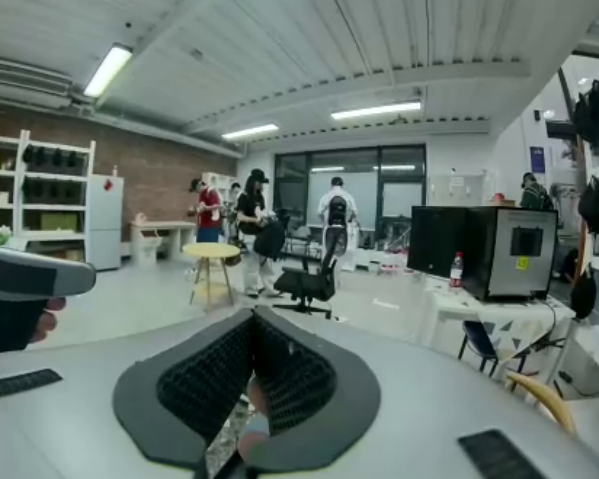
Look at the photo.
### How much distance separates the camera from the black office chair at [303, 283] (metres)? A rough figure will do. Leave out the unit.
2.1

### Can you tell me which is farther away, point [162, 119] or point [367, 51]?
point [162, 119]

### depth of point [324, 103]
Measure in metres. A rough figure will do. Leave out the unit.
3.2

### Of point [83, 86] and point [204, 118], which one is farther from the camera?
point [204, 118]

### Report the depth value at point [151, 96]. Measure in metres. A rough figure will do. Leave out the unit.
2.5

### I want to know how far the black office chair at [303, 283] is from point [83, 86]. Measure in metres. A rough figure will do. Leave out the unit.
4.1

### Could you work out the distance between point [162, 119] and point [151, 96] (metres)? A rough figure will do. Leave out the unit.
1.0

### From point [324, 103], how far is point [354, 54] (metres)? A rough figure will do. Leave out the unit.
1.3

